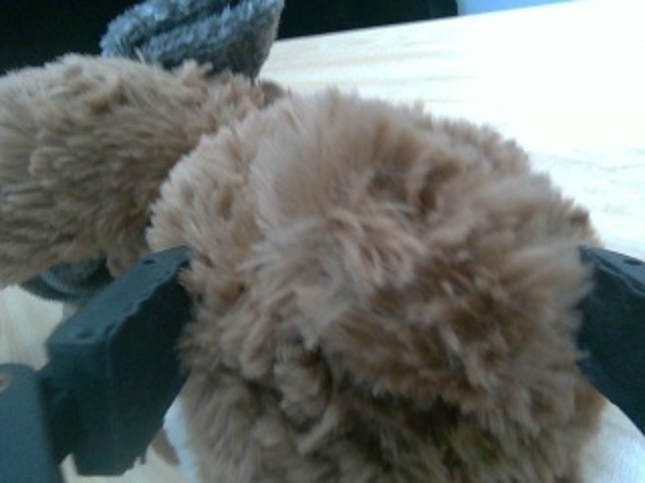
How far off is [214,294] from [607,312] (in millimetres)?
74

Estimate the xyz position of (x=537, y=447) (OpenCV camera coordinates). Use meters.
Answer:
(0.040, 0.039, 0.080)

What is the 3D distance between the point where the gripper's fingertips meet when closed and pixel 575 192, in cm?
15.9

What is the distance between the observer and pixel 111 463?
0.223 ft

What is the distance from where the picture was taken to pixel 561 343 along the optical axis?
0.080 m

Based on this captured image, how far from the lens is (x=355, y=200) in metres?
0.079

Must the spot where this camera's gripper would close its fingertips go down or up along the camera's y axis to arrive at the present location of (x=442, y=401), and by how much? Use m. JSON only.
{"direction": "down", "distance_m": 0.022}

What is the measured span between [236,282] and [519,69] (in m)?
0.330

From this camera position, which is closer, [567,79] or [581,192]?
[581,192]

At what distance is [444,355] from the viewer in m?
0.074

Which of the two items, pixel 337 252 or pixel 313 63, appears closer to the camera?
pixel 337 252

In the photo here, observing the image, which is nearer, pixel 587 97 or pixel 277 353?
pixel 277 353

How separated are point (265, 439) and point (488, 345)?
43 mm

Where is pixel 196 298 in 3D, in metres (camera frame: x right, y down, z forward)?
(-0.024, 0.011, 0.086)

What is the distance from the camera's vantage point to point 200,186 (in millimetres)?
95

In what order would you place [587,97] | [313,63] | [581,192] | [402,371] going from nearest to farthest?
[402,371]
[581,192]
[587,97]
[313,63]

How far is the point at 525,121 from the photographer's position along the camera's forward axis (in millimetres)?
278

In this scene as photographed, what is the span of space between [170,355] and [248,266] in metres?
0.021

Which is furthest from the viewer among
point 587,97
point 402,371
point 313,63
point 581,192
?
point 313,63

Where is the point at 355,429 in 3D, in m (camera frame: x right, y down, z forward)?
(0.006, 0.033, 0.077)

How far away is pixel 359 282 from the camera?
7.5cm

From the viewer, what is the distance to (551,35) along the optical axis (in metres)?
0.351

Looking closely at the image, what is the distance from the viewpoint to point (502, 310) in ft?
0.245

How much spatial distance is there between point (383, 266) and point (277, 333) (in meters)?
0.023

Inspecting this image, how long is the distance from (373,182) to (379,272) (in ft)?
0.056

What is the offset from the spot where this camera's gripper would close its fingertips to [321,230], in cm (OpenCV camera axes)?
(-1.5, -0.8, -3.2)

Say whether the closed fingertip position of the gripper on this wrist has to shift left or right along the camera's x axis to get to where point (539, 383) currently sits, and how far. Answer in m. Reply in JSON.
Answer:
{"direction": "right", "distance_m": 0.025}
